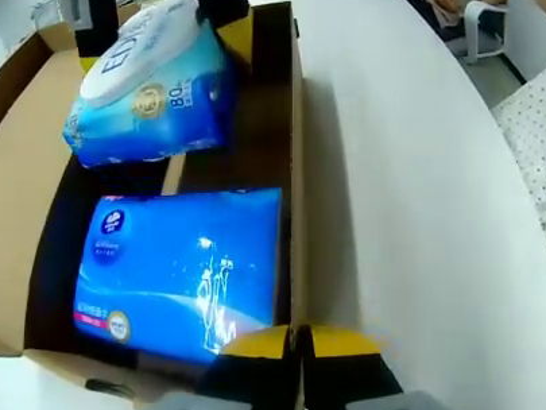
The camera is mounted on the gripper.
| closer to viewer pixel (479, 77) vs pixel (78, 355) | pixel (78, 355) |
| pixel (151, 247) depth (from camera) (cm) | 14.7 |
| viewer distance to pixel (363, 290) (cm) | 17.5 |
| pixel (285, 215) → pixel (363, 290) length (cm) | 7.6 |
| pixel (285, 215) vs pixel (262, 124) closest | pixel (285, 215) |
| distance between pixel (479, 77) and pixel (151, 247) (cm) | 116.5 |
